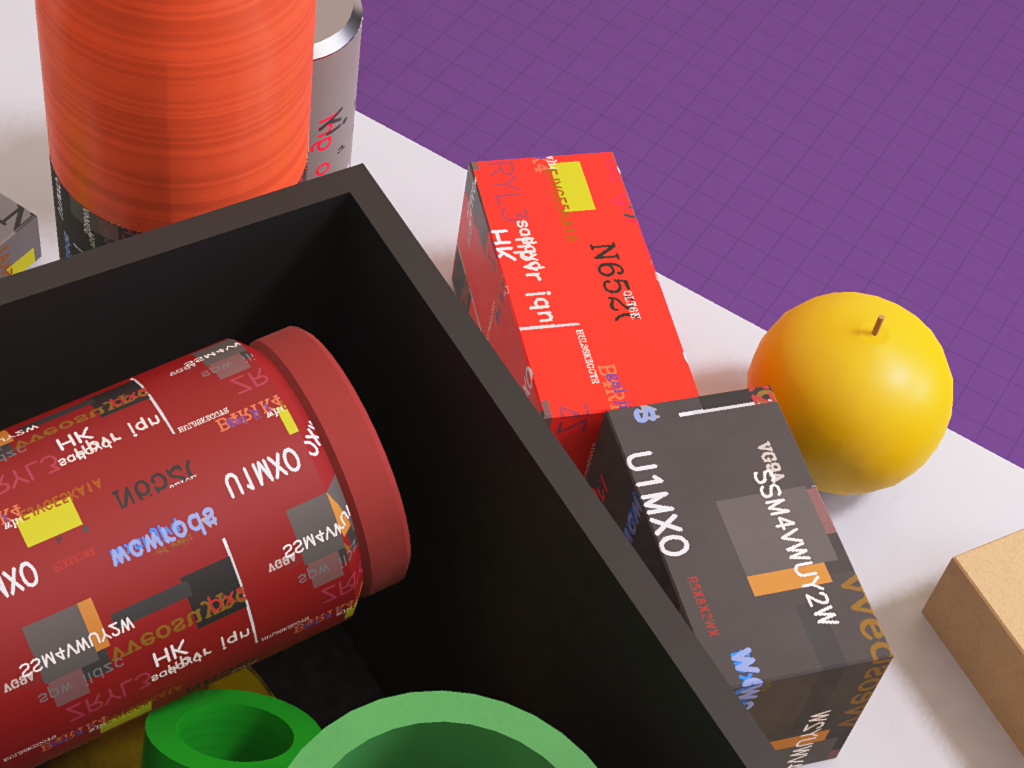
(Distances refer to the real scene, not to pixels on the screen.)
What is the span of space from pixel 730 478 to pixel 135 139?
0.246m

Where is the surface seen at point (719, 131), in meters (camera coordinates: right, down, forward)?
(0.222, -0.271, 1.992)

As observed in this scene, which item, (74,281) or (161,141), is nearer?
(74,281)

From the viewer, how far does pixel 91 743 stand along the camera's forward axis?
22.34 inches

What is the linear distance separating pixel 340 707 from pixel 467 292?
0.650 feet

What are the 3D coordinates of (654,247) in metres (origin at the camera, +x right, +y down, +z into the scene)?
(0.144, -0.138, 1.875)

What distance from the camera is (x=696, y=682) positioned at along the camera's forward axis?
1.506 feet

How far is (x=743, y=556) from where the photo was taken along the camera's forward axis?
25.87 inches

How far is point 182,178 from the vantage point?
0.593 meters

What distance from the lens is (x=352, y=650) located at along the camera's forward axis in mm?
700

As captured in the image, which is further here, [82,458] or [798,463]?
[798,463]

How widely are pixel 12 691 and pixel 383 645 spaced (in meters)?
0.225

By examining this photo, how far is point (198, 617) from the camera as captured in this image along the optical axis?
47.7cm

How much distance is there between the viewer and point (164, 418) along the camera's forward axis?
0.483m

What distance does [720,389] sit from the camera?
80.5 cm

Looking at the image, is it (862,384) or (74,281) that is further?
(862,384)

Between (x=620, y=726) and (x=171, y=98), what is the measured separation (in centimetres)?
23.2
